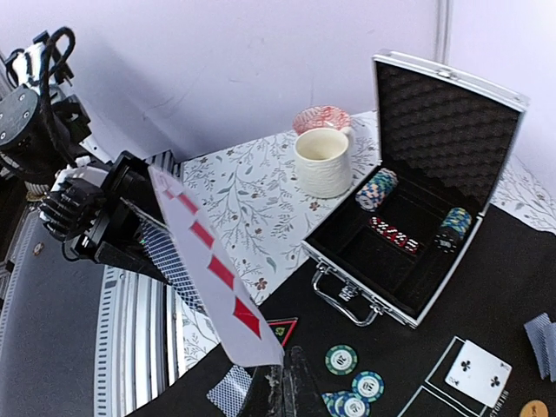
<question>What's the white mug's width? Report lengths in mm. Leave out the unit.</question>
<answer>88</answer>
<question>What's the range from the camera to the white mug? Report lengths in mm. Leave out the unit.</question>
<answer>459</answer>
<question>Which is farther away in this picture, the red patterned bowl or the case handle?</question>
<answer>red patterned bowl</answer>
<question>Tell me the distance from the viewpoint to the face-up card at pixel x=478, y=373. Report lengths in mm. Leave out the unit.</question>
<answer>275</answer>
